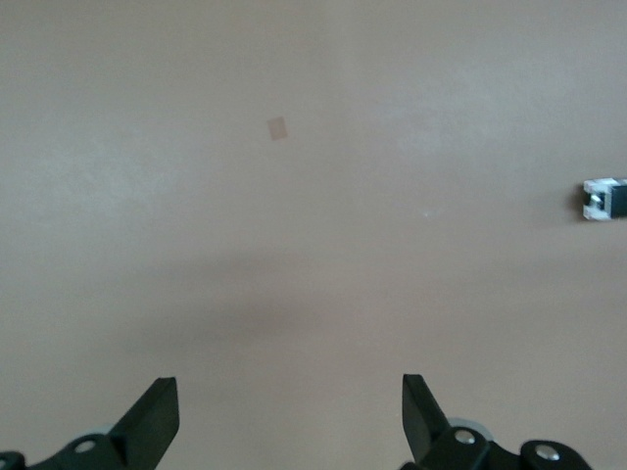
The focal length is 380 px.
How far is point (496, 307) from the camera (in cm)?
55.7
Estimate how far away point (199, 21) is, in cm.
52.5
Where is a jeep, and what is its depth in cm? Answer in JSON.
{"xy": [602, 198], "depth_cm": 50.4}
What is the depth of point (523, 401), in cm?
57.5
